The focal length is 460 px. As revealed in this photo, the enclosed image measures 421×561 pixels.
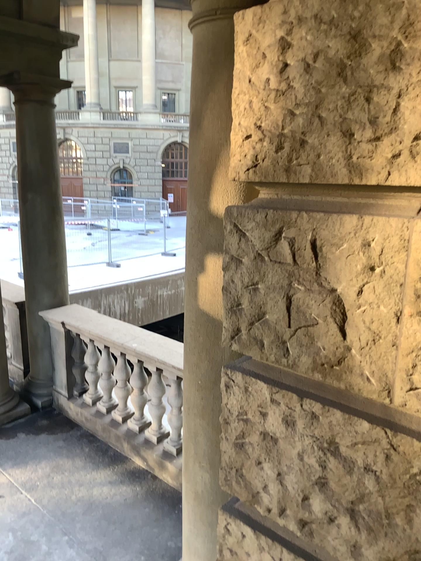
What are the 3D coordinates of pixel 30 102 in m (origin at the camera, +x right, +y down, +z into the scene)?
(-1.60, -1.53, 4.16)

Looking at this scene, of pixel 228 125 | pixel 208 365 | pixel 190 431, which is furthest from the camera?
pixel 190 431

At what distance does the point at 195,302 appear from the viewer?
2.04m

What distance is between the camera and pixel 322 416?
4.11 ft

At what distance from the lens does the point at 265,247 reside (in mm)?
1291

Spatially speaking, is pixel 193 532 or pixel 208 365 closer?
pixel 208 365

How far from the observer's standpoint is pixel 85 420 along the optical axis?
4.18m

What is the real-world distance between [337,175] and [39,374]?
4.45 m

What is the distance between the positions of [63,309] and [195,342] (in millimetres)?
2744

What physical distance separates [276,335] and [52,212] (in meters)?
3.65

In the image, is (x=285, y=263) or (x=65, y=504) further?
(x=65, y=504)

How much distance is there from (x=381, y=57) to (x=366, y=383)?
0.75 m

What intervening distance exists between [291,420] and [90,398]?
3333 mm

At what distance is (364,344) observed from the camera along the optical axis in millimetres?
1131

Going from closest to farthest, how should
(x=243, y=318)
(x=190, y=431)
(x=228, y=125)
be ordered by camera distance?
(x=243, y=318) → (x=228, y=125) → (x=190, y=431)

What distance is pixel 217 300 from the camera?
6.41 ft

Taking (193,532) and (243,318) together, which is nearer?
(243,318)

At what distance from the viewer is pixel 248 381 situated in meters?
1.43

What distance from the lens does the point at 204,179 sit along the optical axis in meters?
1.93

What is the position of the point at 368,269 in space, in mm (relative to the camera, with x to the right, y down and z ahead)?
(375, -11, 1097)

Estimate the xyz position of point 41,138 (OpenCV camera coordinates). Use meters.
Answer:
(-1.54, -1.25, 4.27)

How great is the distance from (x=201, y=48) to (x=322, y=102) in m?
0.91

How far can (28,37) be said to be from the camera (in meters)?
3.99
